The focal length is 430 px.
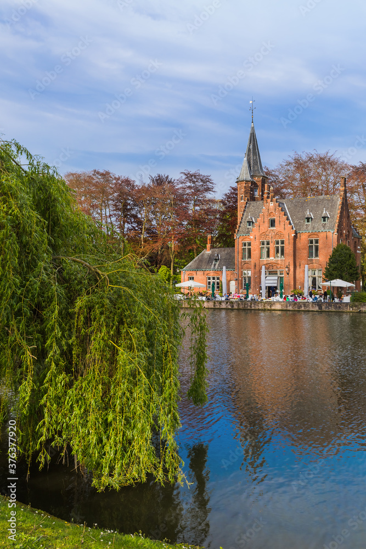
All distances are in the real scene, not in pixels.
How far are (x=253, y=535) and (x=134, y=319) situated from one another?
3.25 m

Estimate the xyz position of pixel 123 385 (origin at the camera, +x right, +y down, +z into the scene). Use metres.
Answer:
(-0.77, 1.42, 5.52)

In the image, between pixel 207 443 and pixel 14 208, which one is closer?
pixel 14 208

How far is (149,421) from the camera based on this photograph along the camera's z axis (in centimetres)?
562

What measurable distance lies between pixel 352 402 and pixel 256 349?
7.05m

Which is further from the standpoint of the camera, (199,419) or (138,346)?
(199,419)

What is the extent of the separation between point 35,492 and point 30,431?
4.55 feet

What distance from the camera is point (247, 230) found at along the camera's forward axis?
50.4m

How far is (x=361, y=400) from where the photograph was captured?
1080 cm

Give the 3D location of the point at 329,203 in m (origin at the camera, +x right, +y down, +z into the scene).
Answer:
(15.70, -7.55, 45.97)

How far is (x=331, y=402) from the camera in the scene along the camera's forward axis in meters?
10.6

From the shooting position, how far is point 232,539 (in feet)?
18.4

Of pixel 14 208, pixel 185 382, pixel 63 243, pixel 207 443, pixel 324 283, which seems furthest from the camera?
pixel 324 283

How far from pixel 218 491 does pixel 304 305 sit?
31.9 m

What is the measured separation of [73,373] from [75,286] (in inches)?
49.3

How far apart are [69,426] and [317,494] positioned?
387 centimetres

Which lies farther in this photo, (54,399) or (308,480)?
(308,480)

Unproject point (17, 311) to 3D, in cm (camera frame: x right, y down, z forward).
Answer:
(-225, 50, 584)

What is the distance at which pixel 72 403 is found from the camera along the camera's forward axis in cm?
565

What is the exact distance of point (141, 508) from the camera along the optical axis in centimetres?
622

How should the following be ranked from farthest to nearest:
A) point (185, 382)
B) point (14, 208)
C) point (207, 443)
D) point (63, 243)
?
point (185, 382) → point (207, 443) → point (63, 243) → point (14, 208)

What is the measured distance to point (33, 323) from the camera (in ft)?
19.4

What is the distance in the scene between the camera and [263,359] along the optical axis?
51.0ft
